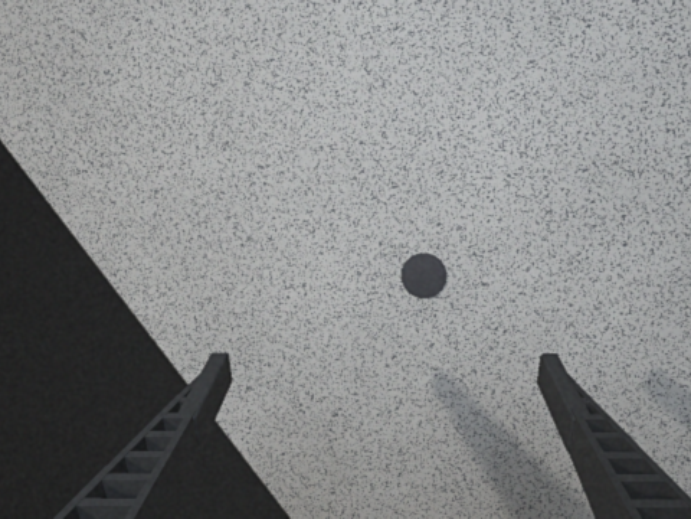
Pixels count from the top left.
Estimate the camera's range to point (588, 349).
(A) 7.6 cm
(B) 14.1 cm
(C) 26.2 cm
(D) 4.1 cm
C

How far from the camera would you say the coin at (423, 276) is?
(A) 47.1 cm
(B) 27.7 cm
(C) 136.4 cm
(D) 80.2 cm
B

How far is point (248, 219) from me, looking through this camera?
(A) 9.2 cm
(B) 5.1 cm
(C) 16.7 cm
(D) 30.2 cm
D

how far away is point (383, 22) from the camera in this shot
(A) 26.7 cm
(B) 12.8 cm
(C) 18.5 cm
A

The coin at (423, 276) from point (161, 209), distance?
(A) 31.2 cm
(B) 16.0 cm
B

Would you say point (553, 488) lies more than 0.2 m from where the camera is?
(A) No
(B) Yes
B

